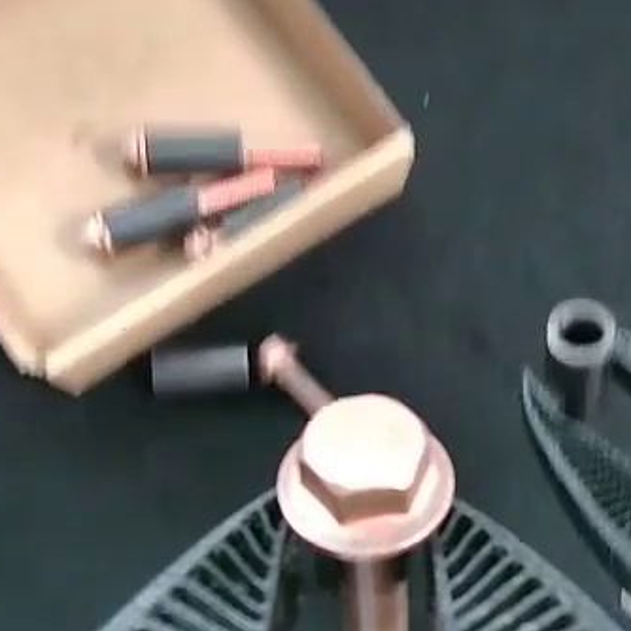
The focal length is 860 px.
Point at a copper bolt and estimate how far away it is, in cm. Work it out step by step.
Position in the image: (365, 477)
Edge pixels: (300, 537), (444, 516)
Span in the image = √((444 − 300)² + (537 − 516)²) = 146 px
Actual span ≈ 1.9 cm
Depth = focal length × actual span / span in the image = 860 × 1.9 / 146 = 11.2 cm
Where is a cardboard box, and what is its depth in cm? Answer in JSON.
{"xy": [12, 55], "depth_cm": 33.3}
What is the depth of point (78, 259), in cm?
32.4
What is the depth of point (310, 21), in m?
0.331
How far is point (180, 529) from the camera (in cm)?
32.1
